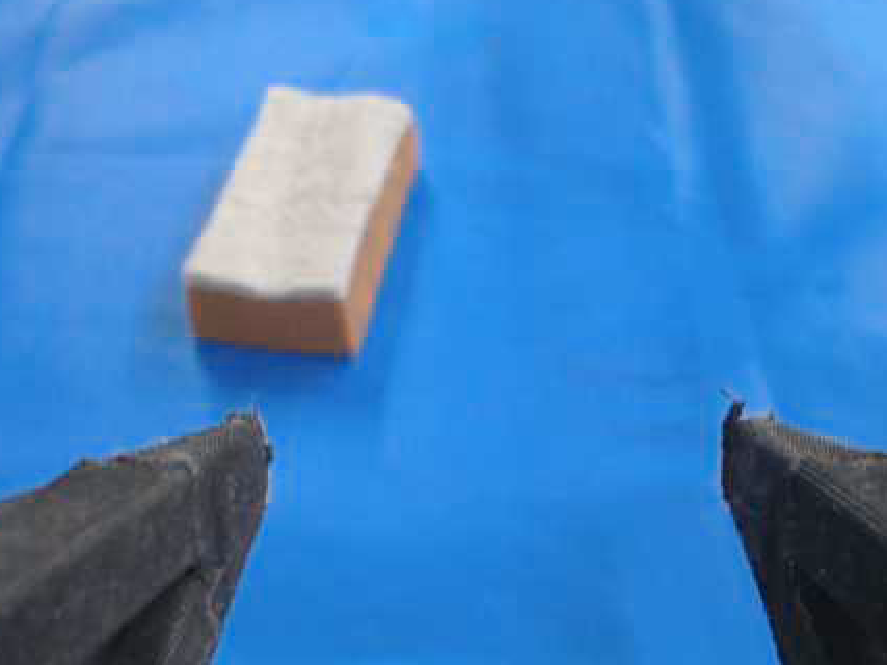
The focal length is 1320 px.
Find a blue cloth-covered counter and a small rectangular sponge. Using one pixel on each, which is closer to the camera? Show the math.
Blue cloth-covered counter: pixel (522, 591), depth ≈ 37.2 cm
Small rectangular sponge: pixel (304, 215), depth ≈ 44.9 cm
Compare the depths: 37.2 < 44.9
Closer to the camera: blue cloth-covered counter
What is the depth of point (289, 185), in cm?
46.0
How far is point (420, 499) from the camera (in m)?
0.397
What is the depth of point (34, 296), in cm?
46.4
